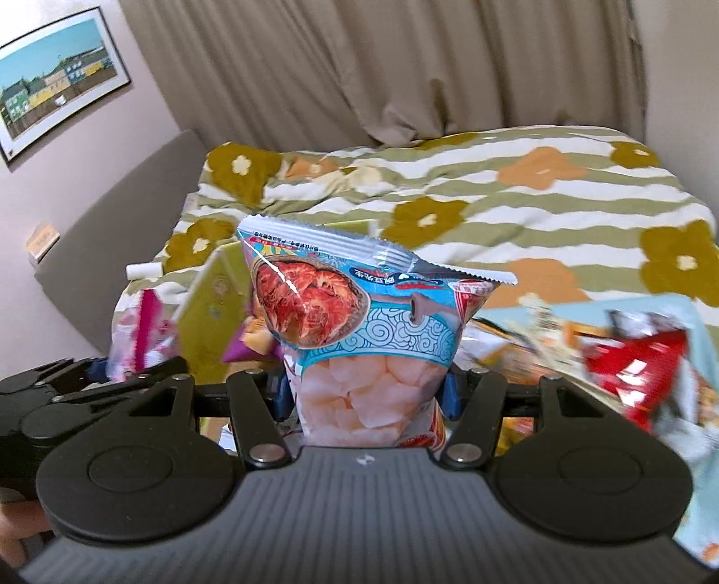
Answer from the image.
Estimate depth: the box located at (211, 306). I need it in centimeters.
42.6 cm
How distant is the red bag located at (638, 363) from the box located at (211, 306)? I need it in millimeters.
486 mm
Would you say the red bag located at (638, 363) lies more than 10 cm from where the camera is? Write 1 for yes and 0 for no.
1
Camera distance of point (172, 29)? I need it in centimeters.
102.3 cm
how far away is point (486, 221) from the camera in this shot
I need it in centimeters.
75.4 cm
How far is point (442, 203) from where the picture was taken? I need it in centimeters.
87.7 cm
